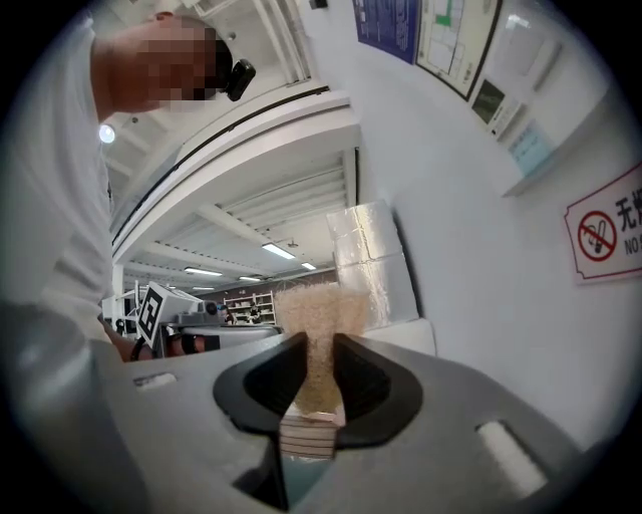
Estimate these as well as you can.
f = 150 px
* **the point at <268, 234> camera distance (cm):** 319.6
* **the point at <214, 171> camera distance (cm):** 116.7
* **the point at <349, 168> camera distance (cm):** 149.6
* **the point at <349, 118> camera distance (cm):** 96.1
